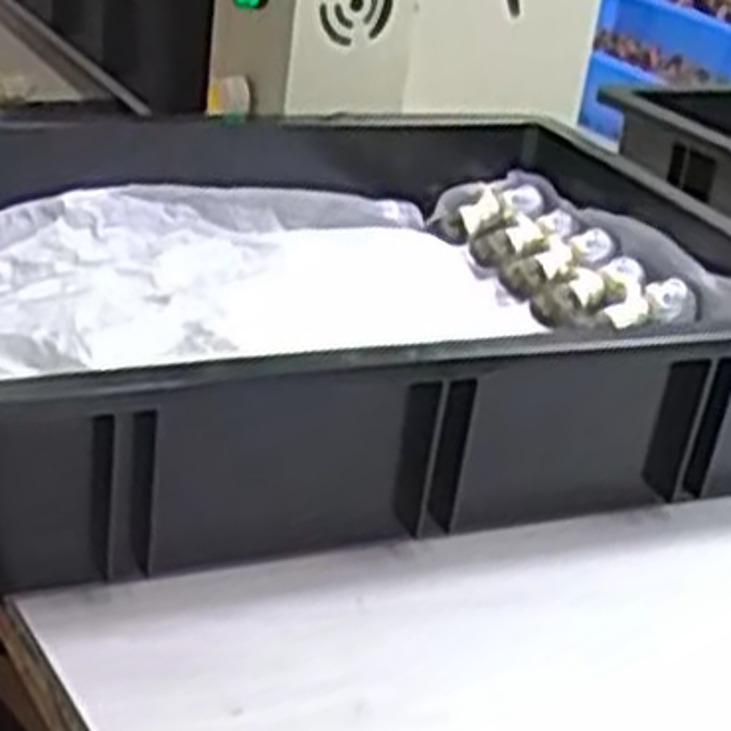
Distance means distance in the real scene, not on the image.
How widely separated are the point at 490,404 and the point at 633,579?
10.5 centimetres

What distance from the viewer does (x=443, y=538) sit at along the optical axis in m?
0.59

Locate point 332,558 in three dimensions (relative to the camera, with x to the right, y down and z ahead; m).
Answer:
(-0.013, 0.077, 0.566)

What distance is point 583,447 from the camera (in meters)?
0.60

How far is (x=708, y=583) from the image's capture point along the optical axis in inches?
23.60

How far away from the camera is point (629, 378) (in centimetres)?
57.8

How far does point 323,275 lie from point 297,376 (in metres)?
0.25

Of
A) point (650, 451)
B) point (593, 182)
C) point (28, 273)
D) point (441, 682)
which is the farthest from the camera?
point (593, 182)

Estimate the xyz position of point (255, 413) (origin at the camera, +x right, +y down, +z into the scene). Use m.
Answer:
(-0.039, 0.017, 0.507)

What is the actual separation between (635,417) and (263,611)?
0.590 ft

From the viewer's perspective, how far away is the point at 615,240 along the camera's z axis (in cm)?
77.7

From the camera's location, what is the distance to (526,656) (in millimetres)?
532

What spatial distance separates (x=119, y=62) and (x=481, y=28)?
0.34 metres

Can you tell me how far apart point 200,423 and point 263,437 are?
2.8 cm

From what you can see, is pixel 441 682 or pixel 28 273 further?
pixel 28 273

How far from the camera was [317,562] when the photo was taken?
0.56 meters

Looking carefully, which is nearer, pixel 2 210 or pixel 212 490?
pixel 212 490

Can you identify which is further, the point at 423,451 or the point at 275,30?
the point at 275,30

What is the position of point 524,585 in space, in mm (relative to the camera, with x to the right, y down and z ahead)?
(64, 88, 571)

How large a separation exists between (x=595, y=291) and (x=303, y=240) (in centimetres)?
16.1

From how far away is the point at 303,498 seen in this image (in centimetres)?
54.5

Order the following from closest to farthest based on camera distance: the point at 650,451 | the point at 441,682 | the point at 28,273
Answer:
the point at 441,682 < the point at 650,451 < the point at 28,273

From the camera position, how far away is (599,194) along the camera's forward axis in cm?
81.2
